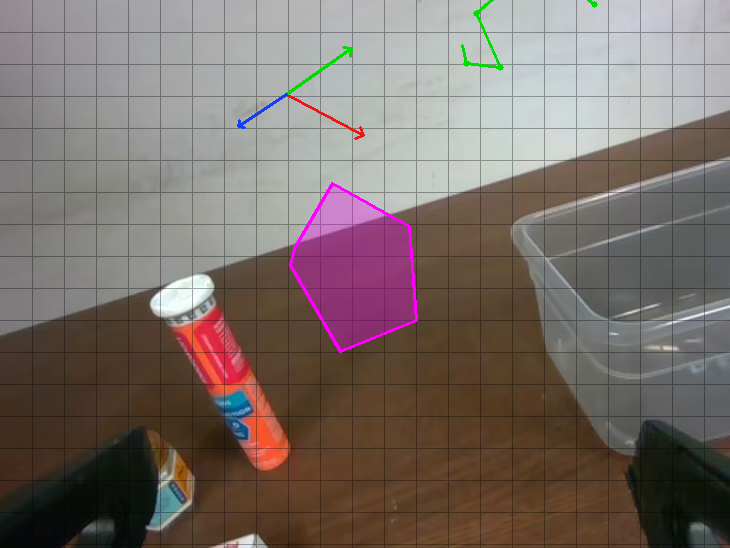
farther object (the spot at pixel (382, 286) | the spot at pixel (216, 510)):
spot at pixel (382, 286)
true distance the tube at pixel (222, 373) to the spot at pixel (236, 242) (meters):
0.373
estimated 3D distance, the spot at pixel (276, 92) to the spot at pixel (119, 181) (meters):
0.210
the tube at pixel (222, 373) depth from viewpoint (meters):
0.286
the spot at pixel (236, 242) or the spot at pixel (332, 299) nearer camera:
spot at pixel (332, 299)
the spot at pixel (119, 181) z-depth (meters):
0.587
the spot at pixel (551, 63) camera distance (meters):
0.572
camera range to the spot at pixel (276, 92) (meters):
0.559
